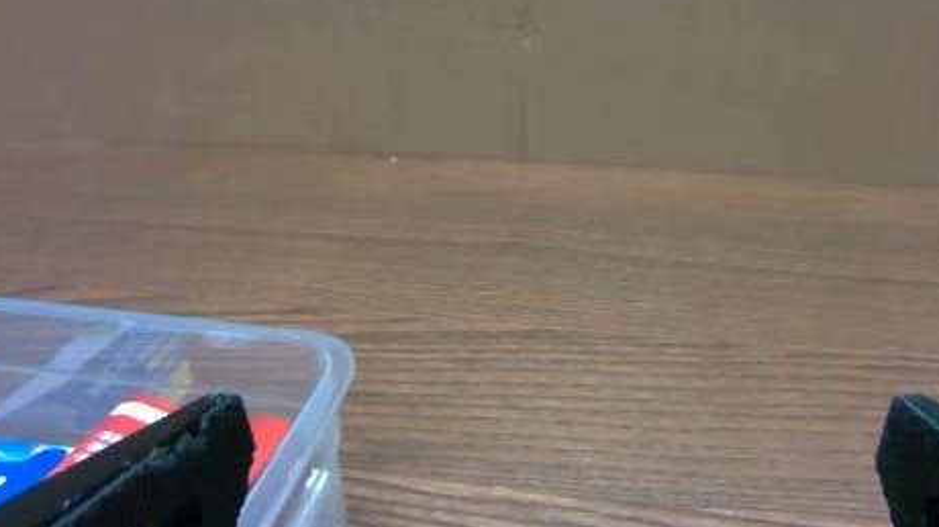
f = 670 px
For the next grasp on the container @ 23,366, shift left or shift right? left
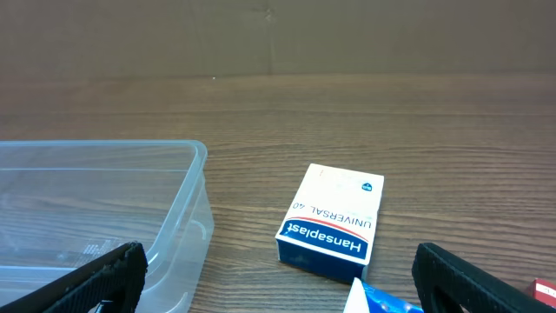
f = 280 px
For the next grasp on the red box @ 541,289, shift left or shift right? right
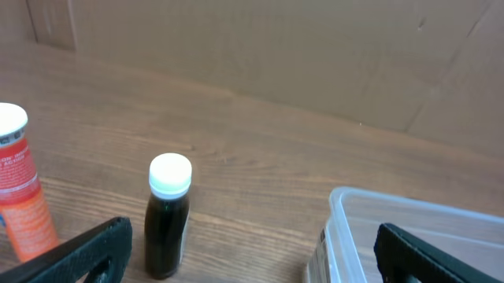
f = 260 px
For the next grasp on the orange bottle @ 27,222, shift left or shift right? left
